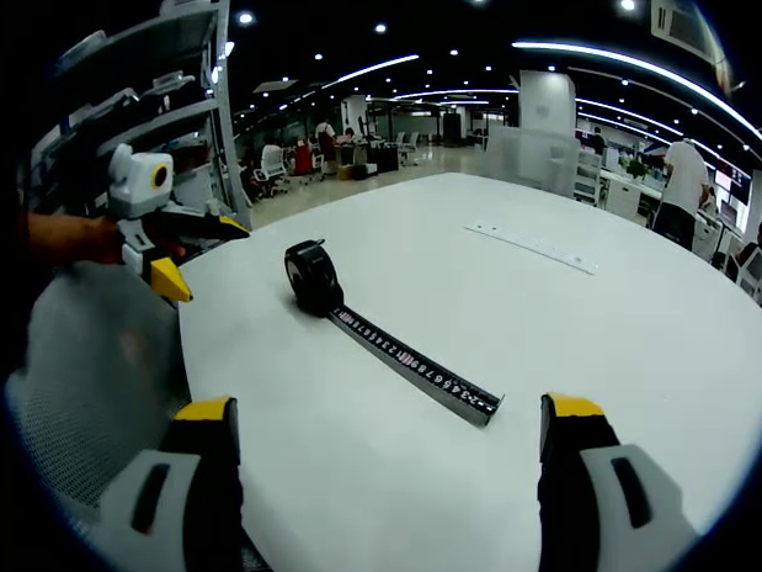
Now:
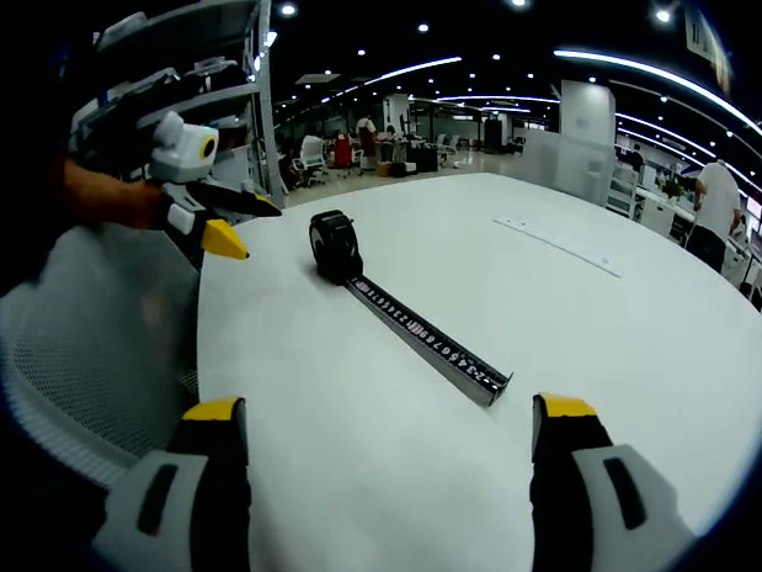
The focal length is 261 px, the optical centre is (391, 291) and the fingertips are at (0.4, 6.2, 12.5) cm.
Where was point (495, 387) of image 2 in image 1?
[489, 409]
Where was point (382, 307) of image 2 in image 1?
[369, 339]
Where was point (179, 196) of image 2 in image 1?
[131, 234]
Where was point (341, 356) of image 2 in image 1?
[336, 394]
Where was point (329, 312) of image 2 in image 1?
[314, 346]
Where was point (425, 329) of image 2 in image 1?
[415, 359]
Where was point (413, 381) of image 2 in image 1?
[410, 411]
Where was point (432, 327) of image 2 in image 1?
[422, 356]
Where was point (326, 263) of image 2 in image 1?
[306, 296]
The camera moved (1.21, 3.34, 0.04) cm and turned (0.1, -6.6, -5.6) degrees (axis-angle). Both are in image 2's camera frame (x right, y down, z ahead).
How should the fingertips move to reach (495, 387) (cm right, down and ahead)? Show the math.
Match in image 1: (489, 409)
Lens distortion: too large to triangulate
Estimated depth ~ 18.2 cm
Right of the camera ~ 8.1 cm
Down from the camera ~ 7.5 cm
Offset = (right, down, depth) - fingertips = (8.1, 7.5, 18.2) - (0.4, 6.2, 12.5) = (7.7, 1.3, 5.7) cm
If I closed now, would that point be between the fingertips? no
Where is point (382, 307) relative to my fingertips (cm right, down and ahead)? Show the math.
Match in image 1: (369, 339)
Lens distortion: small
Corrected for the turn = (369, 339) rotated by (-0.1, 6.6, 5.6) degrees = (394, 338)
Shift in y = 338 - 307 = 31 px
Pixels from centre = 338 - 291 = 47 px
Depth = (focal length * move down - pixels from centre * move ahead) / shift = (261 * 3.34 - 47 * 0.04) / 31 = (871.74 - 1.88) / 31 = 869.86 / 31 = 28.1 cm
Right of the camera = (x - centre x) * depth / focal length = (382 - 391) * 28.1 / 261 = -1.0 cm
Down from the camera = (y - centre y) * depth / focal length = (307 - 291) * 28.1 / 261 = 1.7 cm
Offset = (right, down, depth) - fingertips = (-1.0, 1.7, 28.1) - (0.4, 6.2, 12.5) = (-1.4, -4.5, 15.6) cm
If I closed now, would that point be between the fingertips? no
